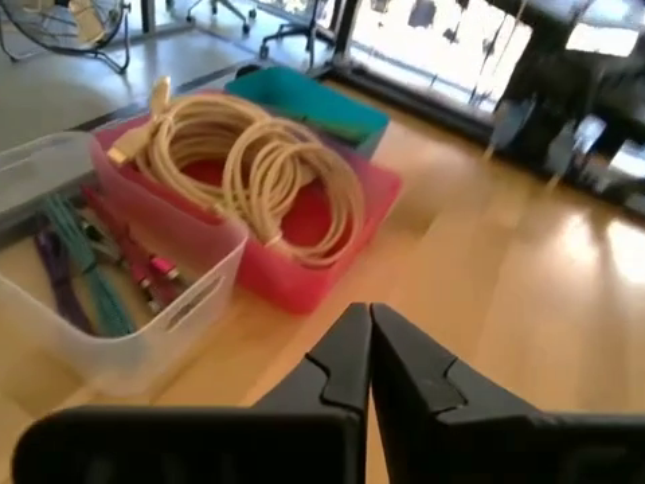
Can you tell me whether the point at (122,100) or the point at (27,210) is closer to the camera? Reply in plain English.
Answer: The point at (27,210), I think.
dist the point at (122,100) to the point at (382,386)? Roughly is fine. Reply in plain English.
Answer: ~2490 millimetres
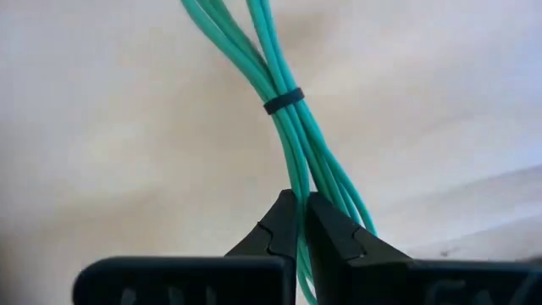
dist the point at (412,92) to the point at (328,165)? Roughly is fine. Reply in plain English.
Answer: ~106 millimetres
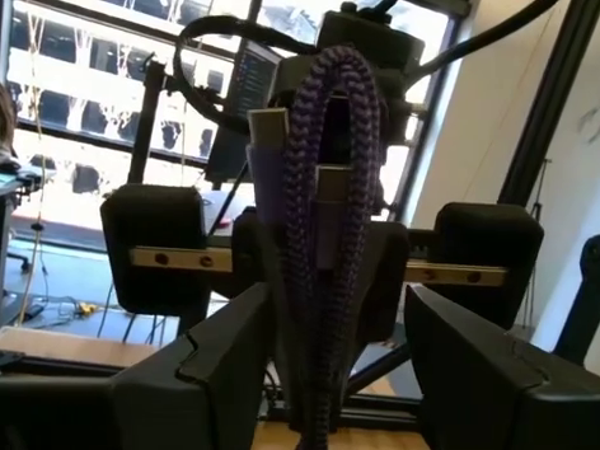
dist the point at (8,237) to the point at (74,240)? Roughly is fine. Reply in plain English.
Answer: ~1249 millimetres
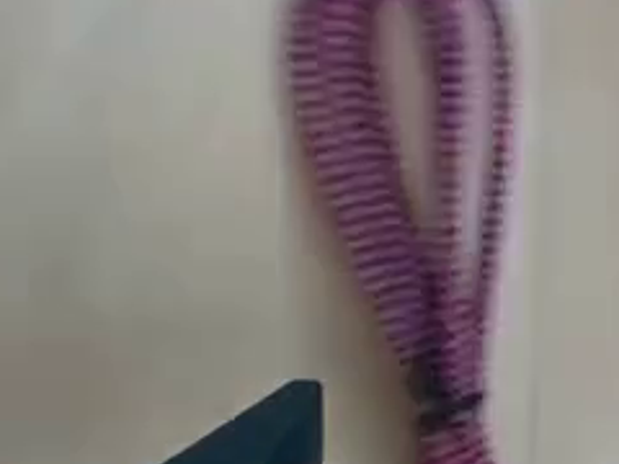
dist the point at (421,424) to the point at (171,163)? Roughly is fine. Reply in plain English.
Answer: ~59 millimetres
